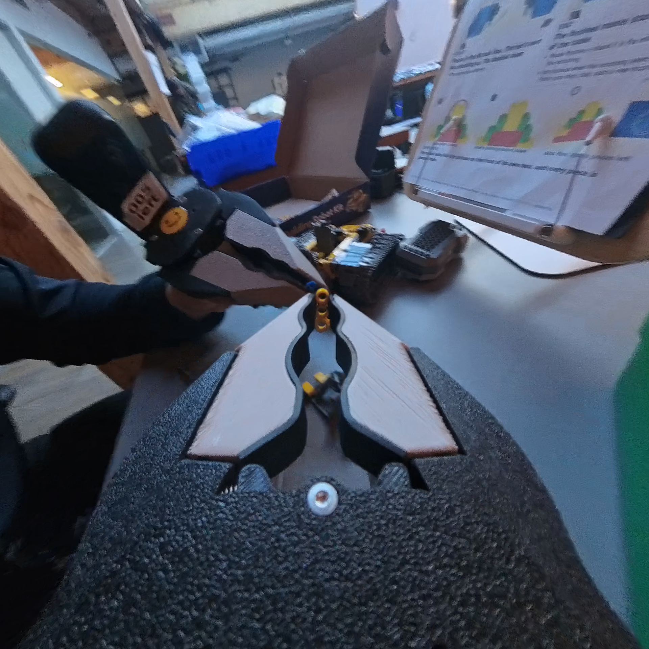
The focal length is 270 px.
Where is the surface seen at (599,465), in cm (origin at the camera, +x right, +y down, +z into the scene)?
(17.2, 8.8, 17.0)

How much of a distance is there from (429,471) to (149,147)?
6695 mm

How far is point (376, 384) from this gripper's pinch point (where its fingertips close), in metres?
0.080

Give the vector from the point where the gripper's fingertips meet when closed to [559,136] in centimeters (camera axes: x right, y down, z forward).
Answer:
(21.8, -16.0, 9.9)

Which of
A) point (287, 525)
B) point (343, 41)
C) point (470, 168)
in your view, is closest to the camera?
point (287, 525)

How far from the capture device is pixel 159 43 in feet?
16.171

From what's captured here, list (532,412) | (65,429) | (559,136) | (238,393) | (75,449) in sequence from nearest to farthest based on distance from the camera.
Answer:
1. (238,393)
2. (532,412)
3. (559,136)
4. (75,449)
5. (65,429)

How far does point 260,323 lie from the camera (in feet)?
1.192

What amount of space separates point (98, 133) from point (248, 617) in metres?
0.225

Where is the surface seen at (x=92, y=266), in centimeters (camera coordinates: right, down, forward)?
(-78.7, -19.8, 92.4)

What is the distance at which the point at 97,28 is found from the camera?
494.4 centimetres

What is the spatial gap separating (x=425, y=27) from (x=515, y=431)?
3.420m

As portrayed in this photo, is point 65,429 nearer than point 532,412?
No

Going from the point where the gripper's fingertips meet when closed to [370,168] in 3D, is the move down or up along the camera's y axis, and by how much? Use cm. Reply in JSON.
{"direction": "up", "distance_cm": 29.1}

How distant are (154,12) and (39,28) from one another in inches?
80.33

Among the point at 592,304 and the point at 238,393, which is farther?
the point at 592,304

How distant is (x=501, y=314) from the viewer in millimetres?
281

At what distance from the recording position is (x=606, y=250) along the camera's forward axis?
0.226m

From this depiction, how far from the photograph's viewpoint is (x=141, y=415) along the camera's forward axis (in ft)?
0.923

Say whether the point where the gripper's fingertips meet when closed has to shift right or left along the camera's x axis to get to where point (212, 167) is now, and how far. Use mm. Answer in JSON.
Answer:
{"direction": "left", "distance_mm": 301}

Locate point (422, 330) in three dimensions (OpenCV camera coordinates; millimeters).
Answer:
(103, 6, 287)

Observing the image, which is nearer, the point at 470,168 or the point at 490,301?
the point at 490,301

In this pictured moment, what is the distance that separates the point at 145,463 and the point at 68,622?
0.96 inches

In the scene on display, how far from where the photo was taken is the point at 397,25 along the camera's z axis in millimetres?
449

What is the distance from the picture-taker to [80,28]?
4740 mm

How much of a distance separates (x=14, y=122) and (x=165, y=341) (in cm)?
499.4

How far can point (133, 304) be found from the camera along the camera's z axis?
33.3 centimetres
